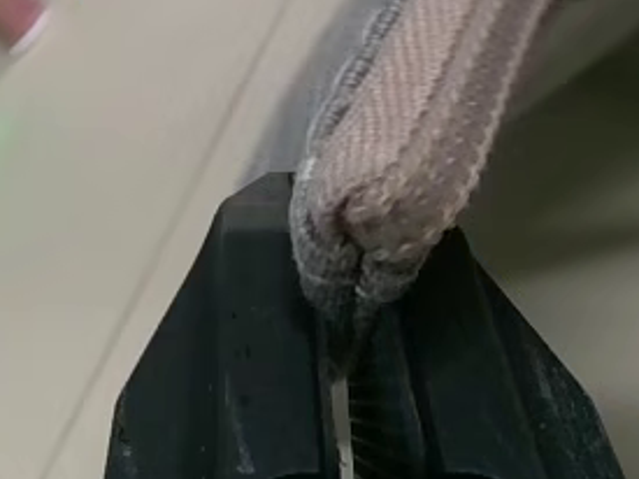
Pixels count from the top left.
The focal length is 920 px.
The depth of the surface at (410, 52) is 69 mm.
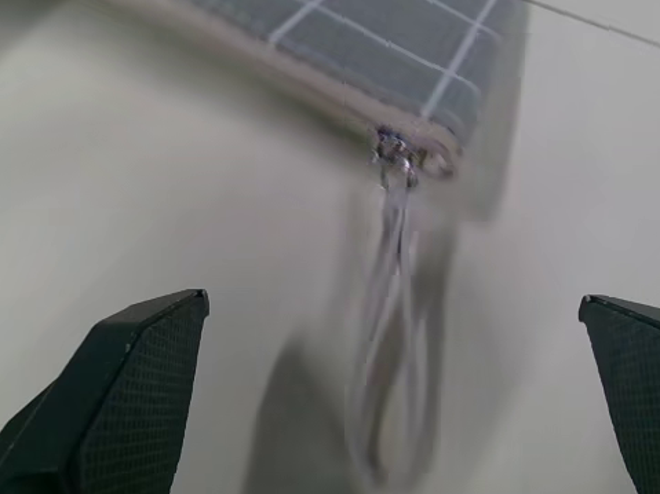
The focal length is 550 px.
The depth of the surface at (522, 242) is 143 mm.
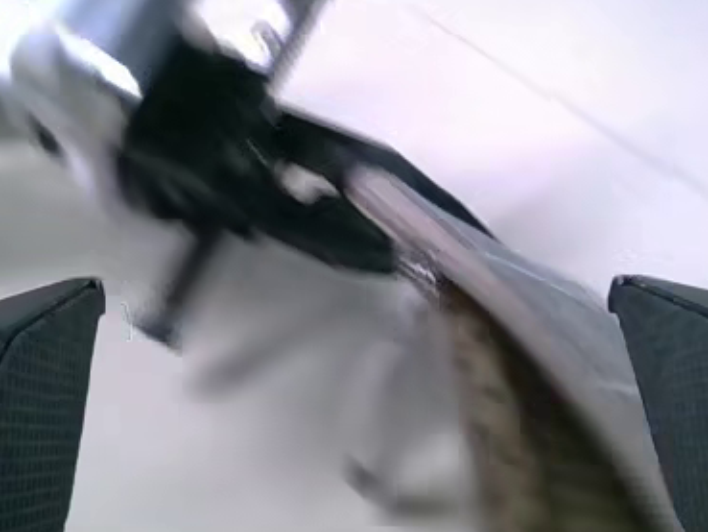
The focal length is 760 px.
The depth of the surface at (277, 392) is 239 mm.
